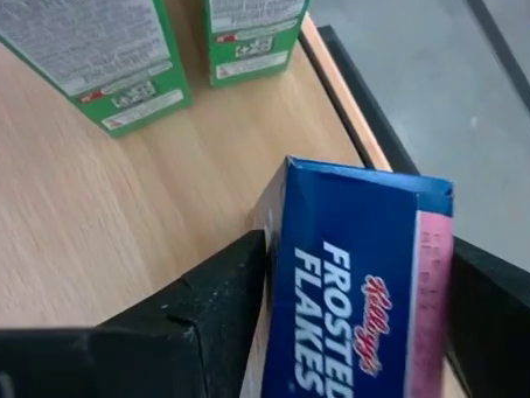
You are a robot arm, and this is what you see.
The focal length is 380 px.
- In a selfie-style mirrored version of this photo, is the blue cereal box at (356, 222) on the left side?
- yes
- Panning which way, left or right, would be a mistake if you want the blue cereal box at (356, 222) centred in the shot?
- left
